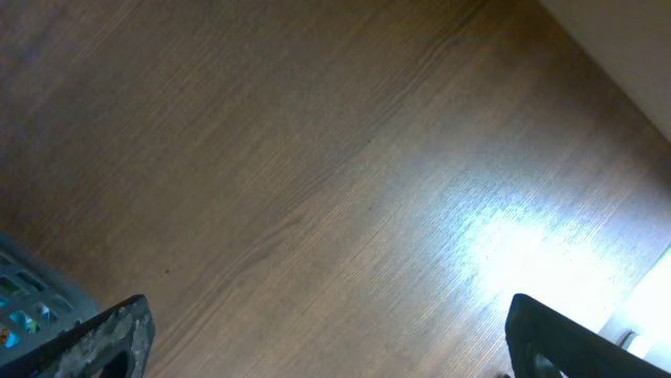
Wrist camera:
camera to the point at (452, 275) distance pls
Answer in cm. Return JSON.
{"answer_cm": 39.7}
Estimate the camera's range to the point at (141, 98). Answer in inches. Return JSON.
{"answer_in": 13.9}
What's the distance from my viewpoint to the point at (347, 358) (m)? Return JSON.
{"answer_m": 0.387}
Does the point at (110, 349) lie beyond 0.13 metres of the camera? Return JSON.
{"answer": false}
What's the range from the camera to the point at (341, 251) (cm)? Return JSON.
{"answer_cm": 38.2}
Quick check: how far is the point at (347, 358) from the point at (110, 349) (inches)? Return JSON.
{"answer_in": 14.0}
